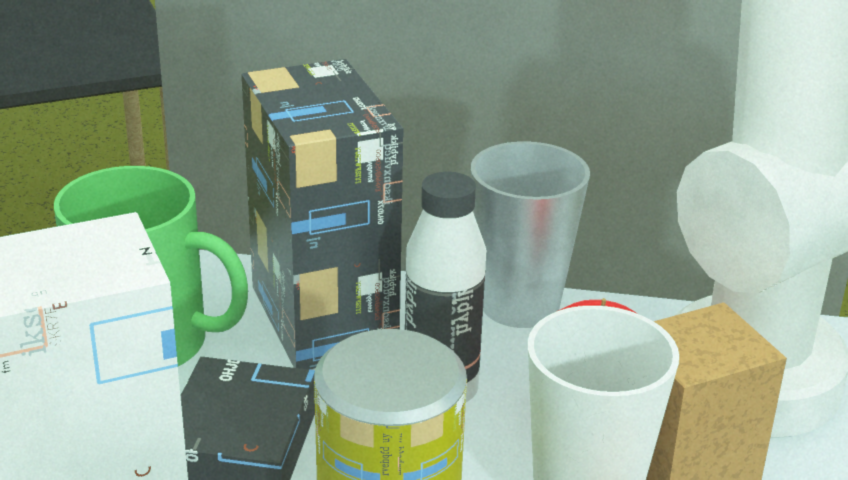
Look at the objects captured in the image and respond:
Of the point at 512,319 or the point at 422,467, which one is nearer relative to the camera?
the point at 422,467

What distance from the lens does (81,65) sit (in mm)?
2006

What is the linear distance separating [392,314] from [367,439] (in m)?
0.207

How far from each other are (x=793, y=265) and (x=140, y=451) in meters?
0.355

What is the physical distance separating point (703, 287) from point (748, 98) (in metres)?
0.430

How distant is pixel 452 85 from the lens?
1065mm

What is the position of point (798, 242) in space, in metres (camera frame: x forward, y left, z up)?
(0.709, -0.197, -0.001)

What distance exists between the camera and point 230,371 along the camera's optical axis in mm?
780

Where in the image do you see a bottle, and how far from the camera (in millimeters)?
(448, 271), 750 millimeters

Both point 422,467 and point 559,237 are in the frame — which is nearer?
point 422,467

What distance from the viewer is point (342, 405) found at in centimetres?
63.1

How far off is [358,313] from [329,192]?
0.090 m

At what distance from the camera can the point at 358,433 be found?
63.0 centimetres

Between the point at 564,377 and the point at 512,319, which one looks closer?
the point at 564,377

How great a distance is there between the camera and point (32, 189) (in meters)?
2.605

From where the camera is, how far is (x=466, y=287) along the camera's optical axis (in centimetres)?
76.0

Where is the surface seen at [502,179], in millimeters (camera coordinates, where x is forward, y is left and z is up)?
(876, -51, 39)

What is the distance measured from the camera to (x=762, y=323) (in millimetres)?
766
